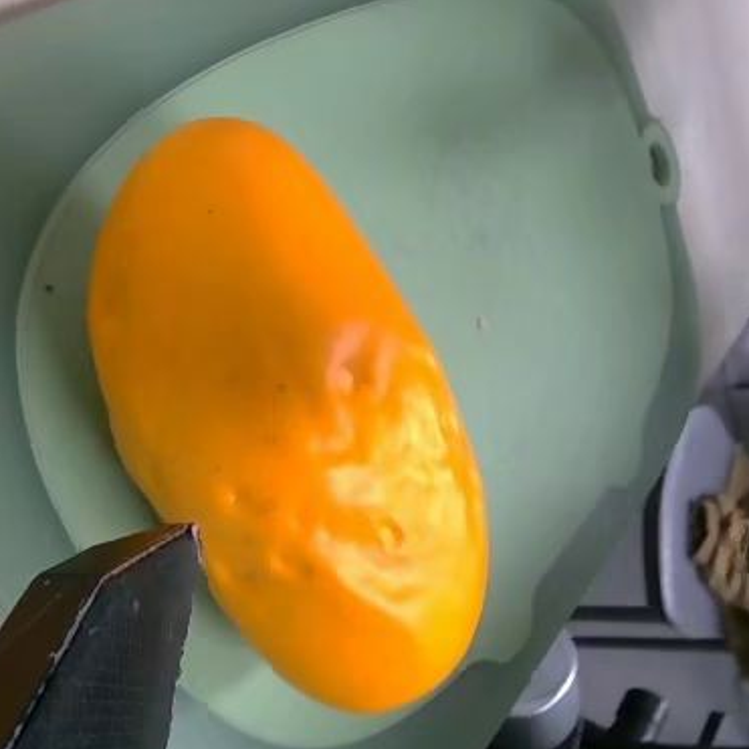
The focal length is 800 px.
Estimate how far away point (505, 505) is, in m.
0.239
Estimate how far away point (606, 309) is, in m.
0.294
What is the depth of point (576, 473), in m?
0.272
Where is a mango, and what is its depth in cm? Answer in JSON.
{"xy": [287, 408], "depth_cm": 11.8}
